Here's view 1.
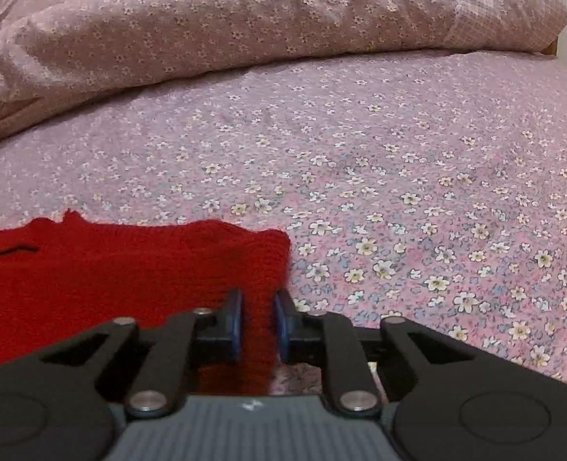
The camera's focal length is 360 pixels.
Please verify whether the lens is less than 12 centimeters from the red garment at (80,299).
No.
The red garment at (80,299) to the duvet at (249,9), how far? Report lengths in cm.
37.9 centimeters or so.
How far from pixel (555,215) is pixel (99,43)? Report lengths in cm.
Straight line: 50.5 centimeters.
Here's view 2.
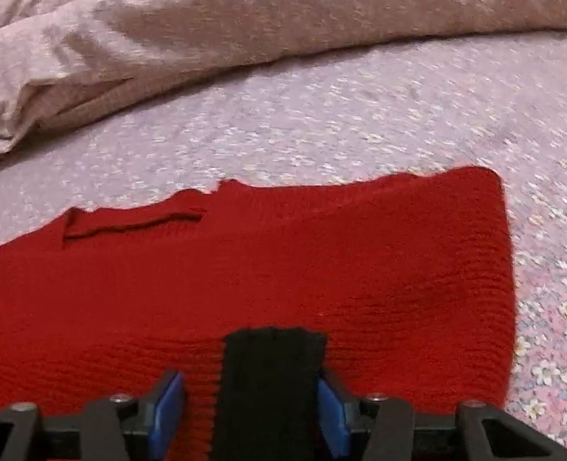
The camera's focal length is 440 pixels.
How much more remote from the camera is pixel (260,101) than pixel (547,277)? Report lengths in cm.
Approximately 25.2 centimeters.
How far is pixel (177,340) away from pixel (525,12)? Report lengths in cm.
Approximately 55.9 centimeters.
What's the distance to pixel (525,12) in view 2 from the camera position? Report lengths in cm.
Depth: 45.2 centimeters.
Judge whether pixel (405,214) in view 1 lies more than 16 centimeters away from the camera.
Yes.
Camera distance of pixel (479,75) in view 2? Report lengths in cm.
About 39.4 centimeters.
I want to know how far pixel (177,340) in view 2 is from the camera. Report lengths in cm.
The camera is 14.9 centimeters from pixel (177,340) in view 2.
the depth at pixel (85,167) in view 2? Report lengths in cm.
43.8 centimeters, roughly.
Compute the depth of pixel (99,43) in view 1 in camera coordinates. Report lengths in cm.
The depth is 36.9 centimeters.
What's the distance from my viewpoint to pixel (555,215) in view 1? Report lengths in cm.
It's roughly 18.7 centimeters from the lens.
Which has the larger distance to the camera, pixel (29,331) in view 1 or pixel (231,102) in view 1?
Farther: pixel (231,102) in view 1
